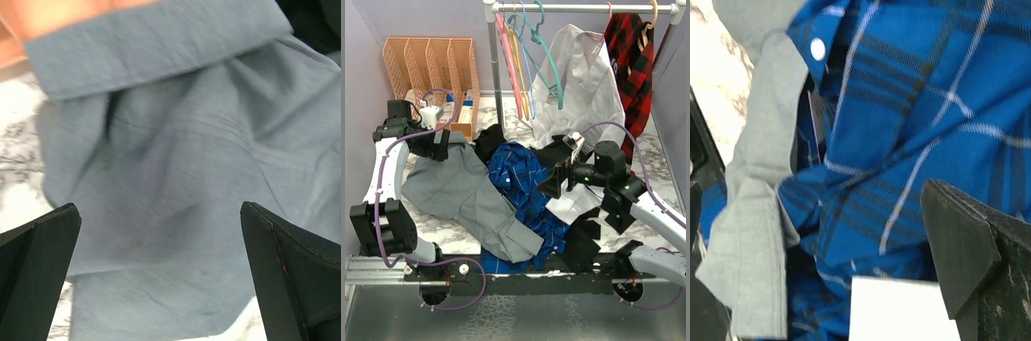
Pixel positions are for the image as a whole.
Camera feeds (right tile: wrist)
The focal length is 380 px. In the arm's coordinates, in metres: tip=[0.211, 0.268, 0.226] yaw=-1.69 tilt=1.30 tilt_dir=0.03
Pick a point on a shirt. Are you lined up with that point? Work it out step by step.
Shirt: at (950, 73)
Spot straight below the gripper: (882, 220)
Offset right in the picture ≈ 0.052 m
Offset up in the picture ≈ 0.070 m
Picture right, in the arm's axes = (cos(yaw), sin(yaw)) = (cos(-1.69), sin(-1.69)) = (-0.119, -0.993)
Picture up, in the arm's axes = (-sin(yaw), cos(yaw)) = (0.993, -0.119)
Move = offset right · picture right + offset up · picture up = 0.052 · (-0.119, -0.993) + 0.070 · (0.993, -0.119) = (0.063, -0.060) m
New position = tip + move = (0.211, 0.268) + (0.063, -0.060) = (0.274, 0.208) m
Length of the move = √(0.063² + (-0.060)²) = 0.087 m
Lined up (within 0.02 m)? 0.087 ≥ 0.02, so no
